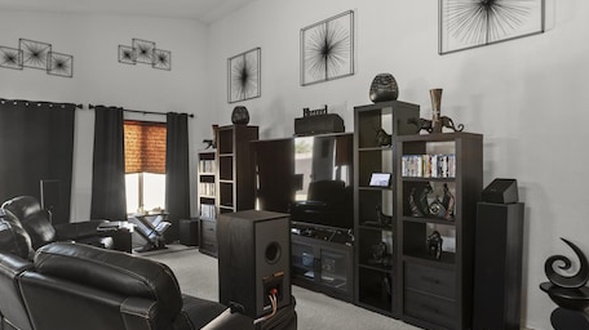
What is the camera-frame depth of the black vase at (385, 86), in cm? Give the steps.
Edge pixels: (383, 72), (383, 102)
Real size parallel to the image plane ~ 25.8 cm
Apparent size = 102 - 72 = 30 px
Focal length ~ 390 px
Distance = focal length * real size / apparent size = 390 * 25.8 / 30 = 335.4 cm
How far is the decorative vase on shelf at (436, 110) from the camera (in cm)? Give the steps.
Edge pixels: (435, 88), (435, 132)
Real size parallel to the image plane ~ 36.4 cm
Apparent size = 132 - 88 = 44 px
Distance = focal length * real size / apparent size = 390 * 36.4 / 44 = 322.6 cm
